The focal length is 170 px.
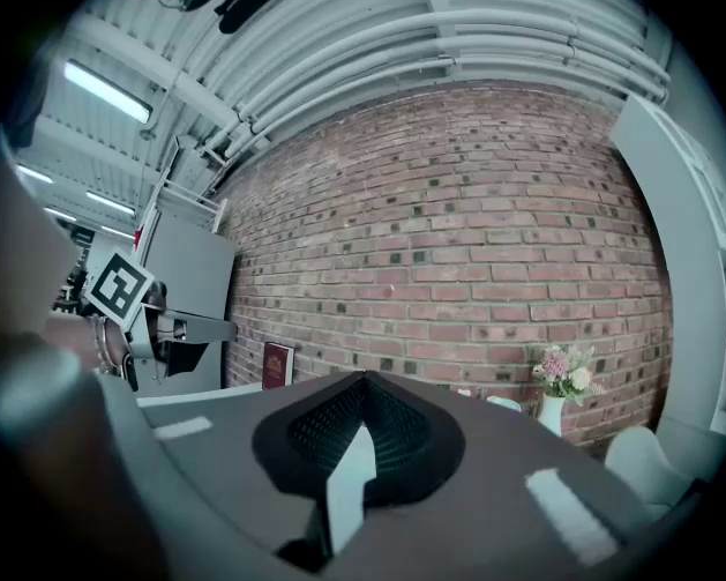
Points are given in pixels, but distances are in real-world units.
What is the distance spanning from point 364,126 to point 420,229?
768mm

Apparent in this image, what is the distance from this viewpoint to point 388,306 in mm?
555

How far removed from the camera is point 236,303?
94.9cm

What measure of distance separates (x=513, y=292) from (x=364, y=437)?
613 millimetres

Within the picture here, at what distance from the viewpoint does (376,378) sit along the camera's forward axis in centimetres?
9.7

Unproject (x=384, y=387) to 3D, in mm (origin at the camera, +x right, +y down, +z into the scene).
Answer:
(12, 52, 86)

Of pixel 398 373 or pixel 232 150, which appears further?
pixel 232 150

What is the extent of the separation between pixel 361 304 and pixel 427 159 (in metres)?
0.624

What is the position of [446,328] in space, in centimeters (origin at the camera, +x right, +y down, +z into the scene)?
(24.1, 11.1, 47.2)

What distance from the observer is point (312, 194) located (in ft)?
2.646

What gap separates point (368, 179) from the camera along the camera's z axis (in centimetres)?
67.2

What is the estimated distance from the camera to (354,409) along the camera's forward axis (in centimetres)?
9.6

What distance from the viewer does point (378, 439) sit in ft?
0.281

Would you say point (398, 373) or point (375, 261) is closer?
point (398, 373)

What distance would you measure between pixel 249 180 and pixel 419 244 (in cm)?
161.4

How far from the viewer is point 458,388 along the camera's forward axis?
0.424 m

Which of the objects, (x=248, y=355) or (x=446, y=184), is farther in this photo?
(x=248, y=355)

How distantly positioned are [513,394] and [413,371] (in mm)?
302

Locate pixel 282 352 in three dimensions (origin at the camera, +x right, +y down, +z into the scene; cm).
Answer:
(-32.8, 25.4, 65.2)

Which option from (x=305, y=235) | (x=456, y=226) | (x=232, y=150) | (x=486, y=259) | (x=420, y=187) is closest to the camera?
(x=486, y=259)

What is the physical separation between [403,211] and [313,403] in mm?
635

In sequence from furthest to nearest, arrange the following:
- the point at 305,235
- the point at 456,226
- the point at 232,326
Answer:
the point at 305,235
the point at 456,226
the point at 232,326

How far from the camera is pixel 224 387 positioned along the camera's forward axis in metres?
0.914
